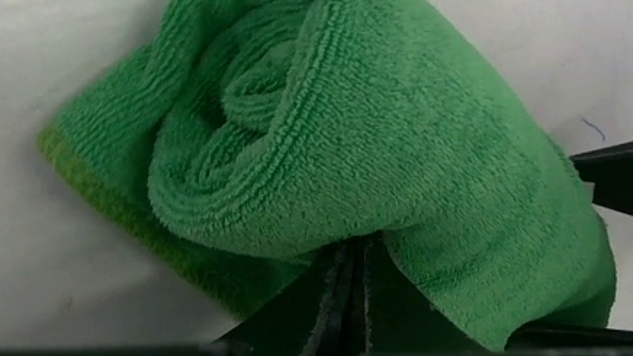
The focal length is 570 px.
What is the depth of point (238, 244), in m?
0.113
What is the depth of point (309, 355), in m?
0.069
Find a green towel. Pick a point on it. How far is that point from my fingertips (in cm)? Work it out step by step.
Where the fingertips would meet: at (361, 229), depth: about 14.8 cm
Green towel: at (354, 131), depth: about 10.2 cm
Ahead = object depth - fingertip depth = 10.2 - 14.8 = -4.6 cm
Right of the fingertips: about 0.1 cm
Down from the fingertips: about -2.5 cm
Distance = sqrt(ahead^2 + right^2 + down^2) = sqrt((-4.6)^2 + 0.1^2 + (-2.5)^2) = 5.2 cm
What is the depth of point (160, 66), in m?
0.126
